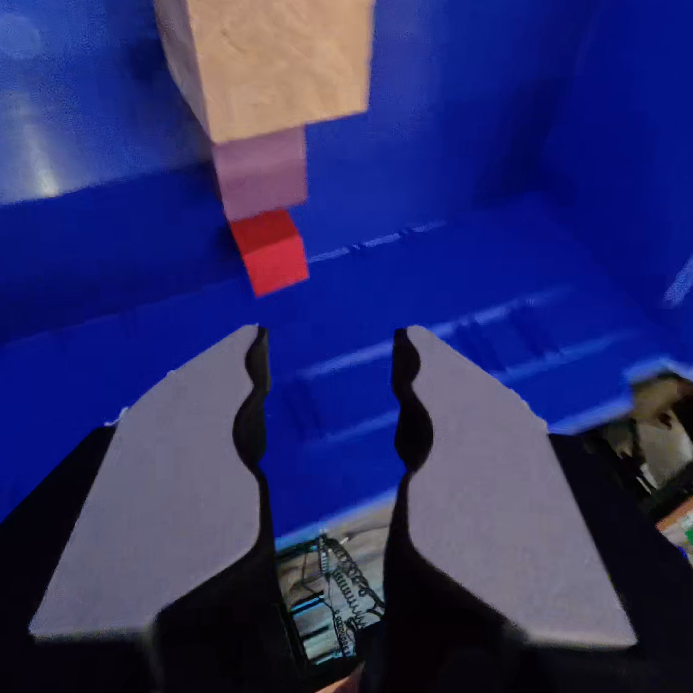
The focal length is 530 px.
Could you estimate how far the small red cube located at (270,253) is from the camera?
177 millimeters

The surface at (568,206): how much farther than the surface at (502,597)?
161 millimeters

What's the distance from my viewpoint to the surface at (6,653)?
56 millimeters

Is the surface at (80,589) at a shallower depth than the surface at (78,119)? Answer yes or no.
Yes

